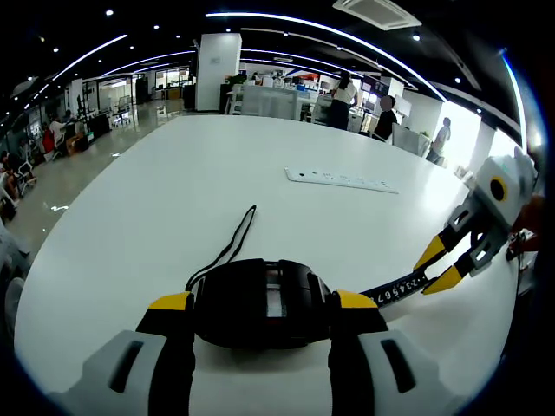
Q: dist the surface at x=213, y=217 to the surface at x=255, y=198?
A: 73 millimeters.
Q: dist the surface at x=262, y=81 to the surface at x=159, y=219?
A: 5738 millimeters.
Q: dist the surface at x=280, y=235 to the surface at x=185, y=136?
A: 451 millimeters.
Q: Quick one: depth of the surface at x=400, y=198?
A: 361 millimeters.
